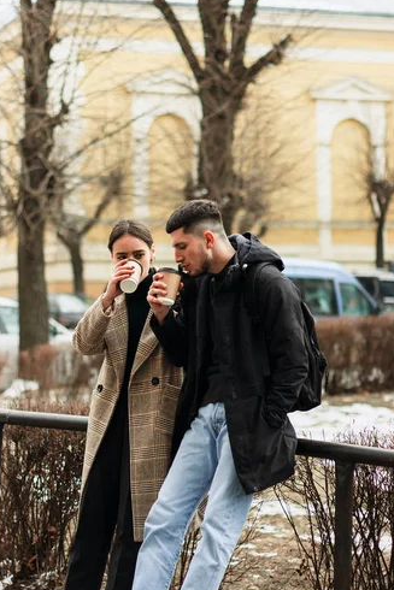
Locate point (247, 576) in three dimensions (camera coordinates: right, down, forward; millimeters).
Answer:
(244, 1356, 6363)

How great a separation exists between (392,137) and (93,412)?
1526 inches

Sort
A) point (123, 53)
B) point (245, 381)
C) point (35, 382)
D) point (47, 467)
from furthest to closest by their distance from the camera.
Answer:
1. point (123, 53)
2. point (35, 382)
3. point (47, 467)
4. point (245, 381)

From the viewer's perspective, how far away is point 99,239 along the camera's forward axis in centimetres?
4067

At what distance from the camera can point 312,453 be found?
16.5 feet

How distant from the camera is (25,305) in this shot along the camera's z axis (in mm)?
18744

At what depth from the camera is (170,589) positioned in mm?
5672

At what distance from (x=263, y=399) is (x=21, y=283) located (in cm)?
1445

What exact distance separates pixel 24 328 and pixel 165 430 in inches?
530

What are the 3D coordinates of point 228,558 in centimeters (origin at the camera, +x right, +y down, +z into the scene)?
(12, 99, 497)

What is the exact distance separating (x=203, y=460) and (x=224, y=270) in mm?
739

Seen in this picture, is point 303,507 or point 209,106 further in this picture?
point 209,106

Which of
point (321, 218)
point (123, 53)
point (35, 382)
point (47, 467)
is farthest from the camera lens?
point (321, 218)

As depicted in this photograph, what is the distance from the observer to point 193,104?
33.4 m

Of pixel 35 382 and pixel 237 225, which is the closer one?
pixel 35 382

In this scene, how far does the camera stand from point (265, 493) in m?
5.66

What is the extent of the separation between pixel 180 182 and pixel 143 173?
3675mm

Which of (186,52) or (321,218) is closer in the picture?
(186,52)

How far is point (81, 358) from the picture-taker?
50.4ft

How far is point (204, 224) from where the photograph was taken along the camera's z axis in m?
5.07

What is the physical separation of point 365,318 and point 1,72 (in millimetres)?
6103

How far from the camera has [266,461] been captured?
15.9ft

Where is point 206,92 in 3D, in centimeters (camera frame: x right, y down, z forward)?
(12, -259, 1693)
